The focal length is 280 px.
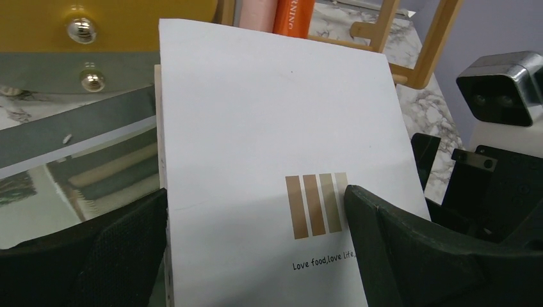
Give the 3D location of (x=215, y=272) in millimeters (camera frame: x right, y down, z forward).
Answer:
(-26, 51, 121)

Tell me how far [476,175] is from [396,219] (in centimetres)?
14.3

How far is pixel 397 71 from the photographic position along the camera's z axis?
490mm

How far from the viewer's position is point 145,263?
0.113m

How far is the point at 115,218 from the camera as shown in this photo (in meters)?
0.097

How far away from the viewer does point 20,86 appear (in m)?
0.274

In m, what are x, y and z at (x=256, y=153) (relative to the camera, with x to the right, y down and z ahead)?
(-0.009, -0.002, 0.142)

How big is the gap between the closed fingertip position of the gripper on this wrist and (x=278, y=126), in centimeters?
3.6

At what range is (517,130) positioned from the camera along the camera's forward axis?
0.180 meters

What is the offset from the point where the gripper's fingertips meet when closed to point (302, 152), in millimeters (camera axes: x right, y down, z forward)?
(23, -21, 2)

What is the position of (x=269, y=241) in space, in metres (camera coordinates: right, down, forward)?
(-0.002, 0.041, 0.133)

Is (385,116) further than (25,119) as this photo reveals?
No

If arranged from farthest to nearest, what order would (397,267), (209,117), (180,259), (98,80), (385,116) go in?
(98,80), (385,116), (209,117), (180,259), (397,267)

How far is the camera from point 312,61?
17.1 centimetres

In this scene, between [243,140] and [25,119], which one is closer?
[243,140]

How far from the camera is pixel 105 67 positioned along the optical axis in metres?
0.286

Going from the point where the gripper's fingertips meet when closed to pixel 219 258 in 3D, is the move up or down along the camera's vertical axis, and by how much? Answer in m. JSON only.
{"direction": "down", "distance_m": 0.027}

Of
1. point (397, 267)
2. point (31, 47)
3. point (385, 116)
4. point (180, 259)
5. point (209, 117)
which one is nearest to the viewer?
point (397, 267)

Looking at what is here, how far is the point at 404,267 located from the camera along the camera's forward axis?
86 mm

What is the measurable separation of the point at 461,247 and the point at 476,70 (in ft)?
0.558

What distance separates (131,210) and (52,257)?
0.131 ft

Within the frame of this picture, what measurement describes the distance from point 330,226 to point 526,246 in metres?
0.091

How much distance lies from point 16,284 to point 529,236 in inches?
7.49

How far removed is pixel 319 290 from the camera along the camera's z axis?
0.446ft

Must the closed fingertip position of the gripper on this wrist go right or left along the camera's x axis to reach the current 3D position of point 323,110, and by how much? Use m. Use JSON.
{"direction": "right", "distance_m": 0.036}

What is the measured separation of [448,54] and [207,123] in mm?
788

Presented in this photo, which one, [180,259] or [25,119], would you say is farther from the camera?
[25,119]
